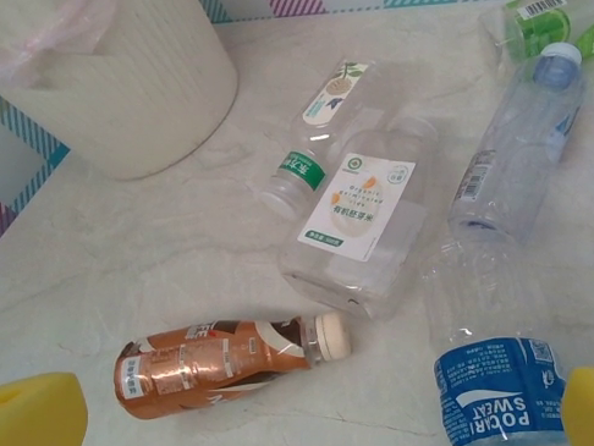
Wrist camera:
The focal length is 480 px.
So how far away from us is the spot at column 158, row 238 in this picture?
I'd say 50.2cm.

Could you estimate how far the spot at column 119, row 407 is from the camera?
The camera is 40.3cm from the spot at column 119, row 407.

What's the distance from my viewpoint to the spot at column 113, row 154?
The camera is 54.0cm from the spot at column 113, row 154.

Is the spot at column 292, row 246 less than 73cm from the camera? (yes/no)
Yes.

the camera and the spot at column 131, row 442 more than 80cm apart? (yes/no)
No.

